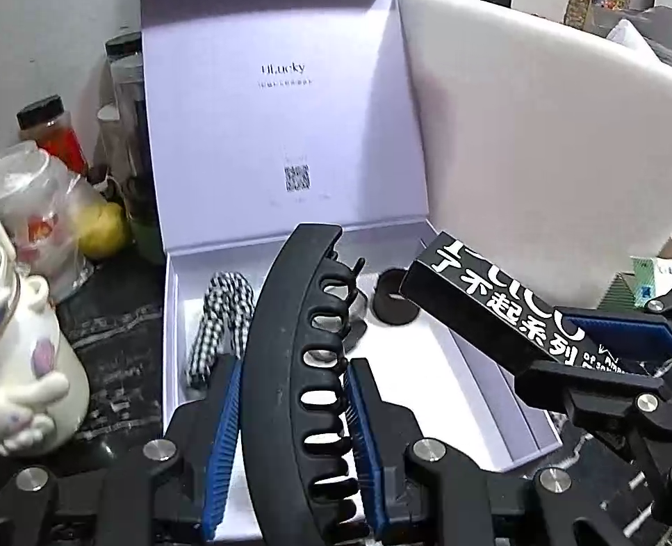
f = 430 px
Q: Please tell me the depth of the point at (441,313) as seen from the camera.
A: Somewhere near 14.7 centimetres.
Q: distance from camera to the point at (447,147)?
A: I'd estimate 32.4 centimetres.
Q: The point at (583,115) or the point at (609,530): which one is nearer the camera?
A: It's the point at (609,530).
Q: Depth reading at the point at (151,382)?
A: I'd say 29.5 centimetres.
Q: Say the depth of the point at (83,327).
A: I'd estimate 32.5 centimetres.
Q: Checking: how far is the point at (426,36) from my camera right now?
A: Approximately 30.2 centimetres.
Q: What's the straight distance from the point at (609,530) over to the point at (441,313)?
A: That's roughly 9.9 centimetres.
